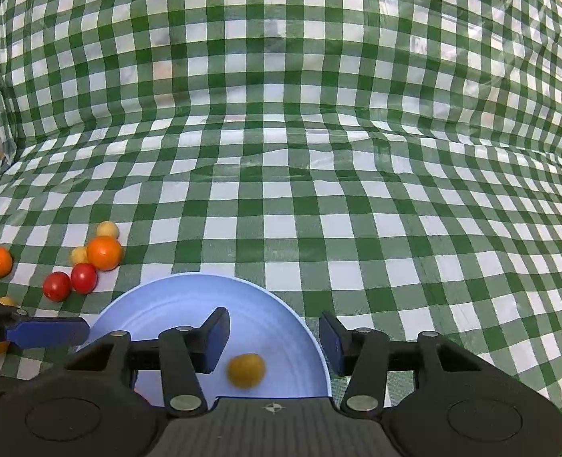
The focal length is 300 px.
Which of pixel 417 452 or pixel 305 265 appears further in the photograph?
pixel 305 265

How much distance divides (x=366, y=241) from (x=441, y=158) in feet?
0.787

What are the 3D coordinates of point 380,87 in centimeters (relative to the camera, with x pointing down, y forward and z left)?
(-24.6, 46.0, -17.2)

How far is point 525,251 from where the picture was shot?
0.314 metres

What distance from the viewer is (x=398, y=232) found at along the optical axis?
0.318 meters

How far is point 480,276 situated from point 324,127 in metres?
0.307

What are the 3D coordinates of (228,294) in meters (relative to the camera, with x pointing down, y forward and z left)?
(0.055, 0.245, 0.044)

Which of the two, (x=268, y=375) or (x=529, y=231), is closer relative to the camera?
(x=268, y=375)

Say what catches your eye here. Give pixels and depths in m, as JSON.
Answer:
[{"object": "green-and-white checked cloth", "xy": [317, 177], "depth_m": 0.369}, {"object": "yellow-brown fruit", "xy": [246, 370], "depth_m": 0.192}]

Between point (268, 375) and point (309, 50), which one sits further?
point (309, 50)

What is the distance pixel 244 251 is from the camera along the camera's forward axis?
0.961 feet

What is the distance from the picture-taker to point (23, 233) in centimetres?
28.8

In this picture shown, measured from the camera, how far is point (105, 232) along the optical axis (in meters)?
0.284

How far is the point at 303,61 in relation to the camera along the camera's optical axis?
1.416 ft

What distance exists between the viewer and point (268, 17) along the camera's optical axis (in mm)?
387

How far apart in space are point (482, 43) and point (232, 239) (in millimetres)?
569

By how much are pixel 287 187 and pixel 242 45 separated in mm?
259

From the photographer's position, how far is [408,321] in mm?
250
